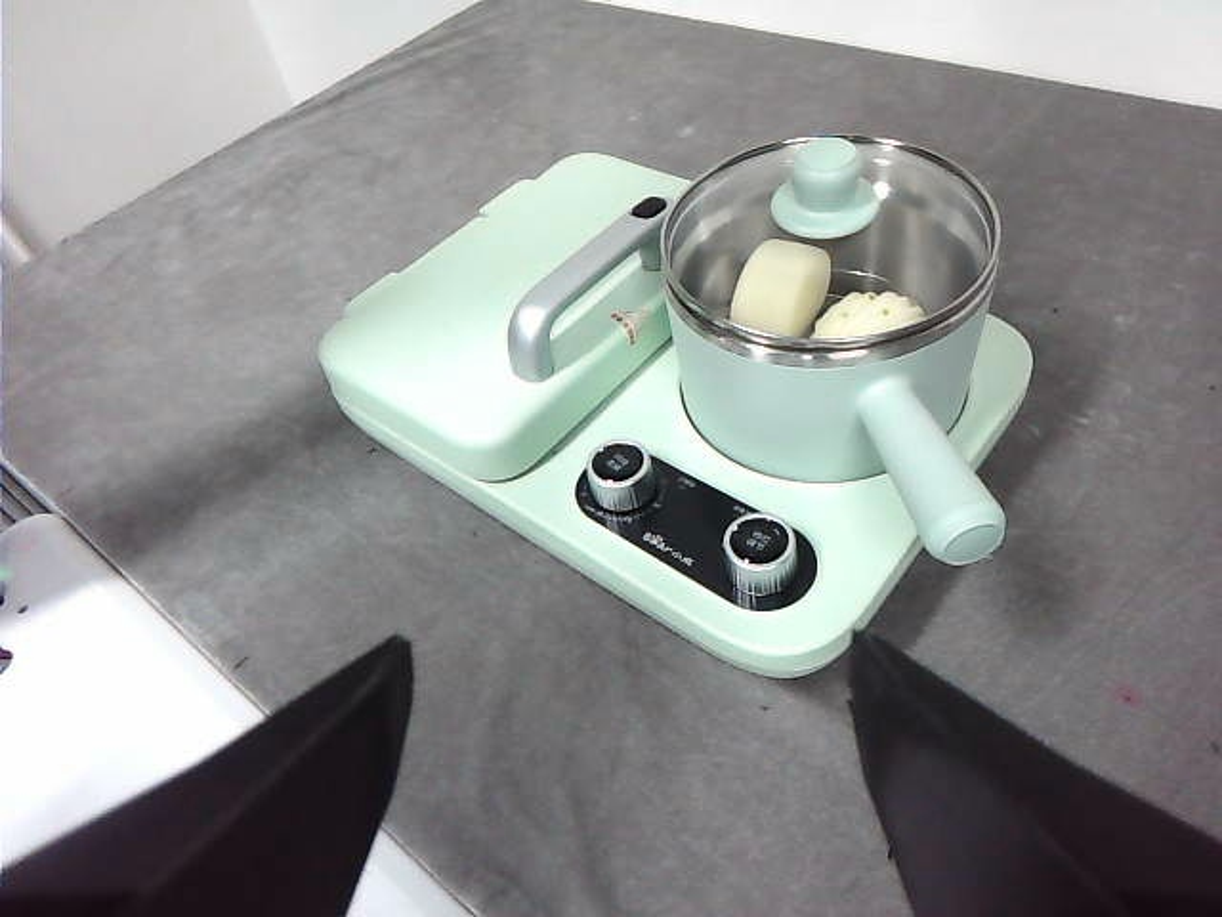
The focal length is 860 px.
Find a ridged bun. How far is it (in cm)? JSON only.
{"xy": [869, 316], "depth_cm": 40.3}
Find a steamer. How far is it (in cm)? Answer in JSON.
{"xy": [802, 405], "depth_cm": 38.7}
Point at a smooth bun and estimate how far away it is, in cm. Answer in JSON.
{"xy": [781, 285], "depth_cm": 42.5}
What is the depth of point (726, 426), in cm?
42.8
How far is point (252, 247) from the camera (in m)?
0.759
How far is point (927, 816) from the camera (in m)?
0.095
